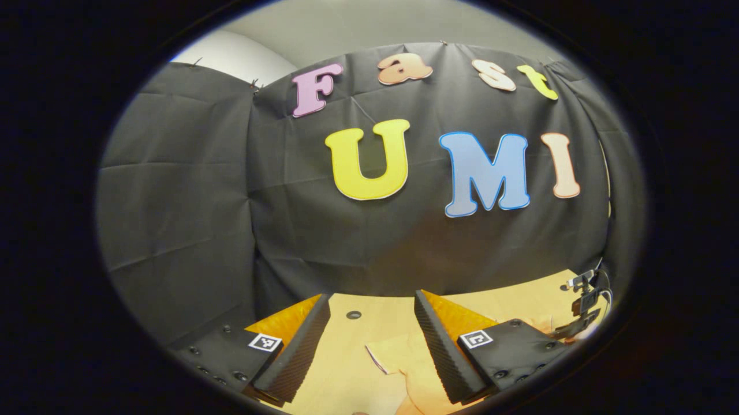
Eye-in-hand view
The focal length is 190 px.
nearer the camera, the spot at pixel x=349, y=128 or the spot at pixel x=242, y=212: spot at pixel x=349, y=128
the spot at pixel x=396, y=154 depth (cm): 66.6
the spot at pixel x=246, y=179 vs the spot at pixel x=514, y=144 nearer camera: spot at pixel x=514, y=144
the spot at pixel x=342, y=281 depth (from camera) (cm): 76.0
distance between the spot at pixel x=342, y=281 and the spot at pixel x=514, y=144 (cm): 99.4
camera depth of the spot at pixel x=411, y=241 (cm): 67.8
